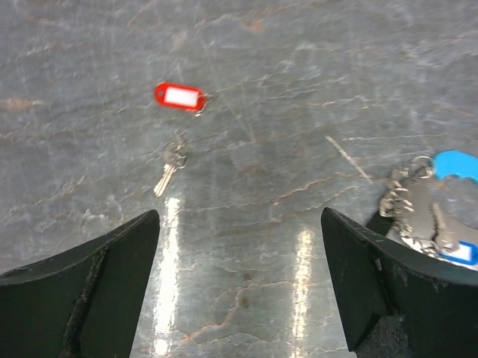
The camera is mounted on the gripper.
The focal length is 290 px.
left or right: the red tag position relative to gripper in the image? left
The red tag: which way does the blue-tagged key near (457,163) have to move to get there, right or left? left
